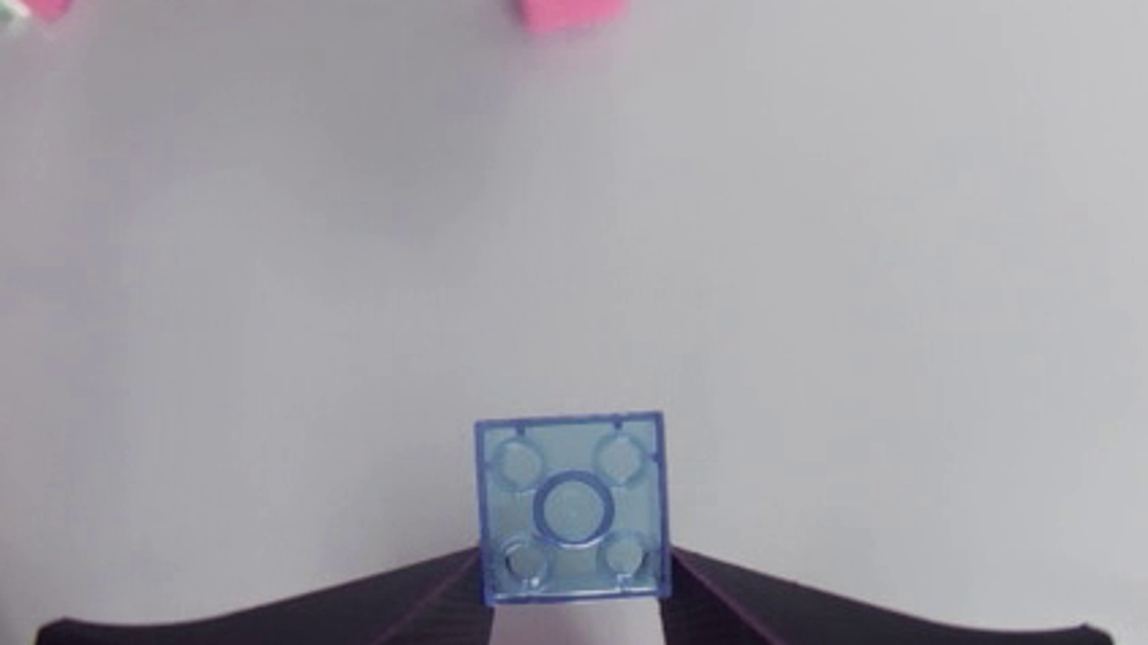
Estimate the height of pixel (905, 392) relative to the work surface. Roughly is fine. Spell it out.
Zero centimetres

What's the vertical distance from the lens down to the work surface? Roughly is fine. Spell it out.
Seventeen centimetres

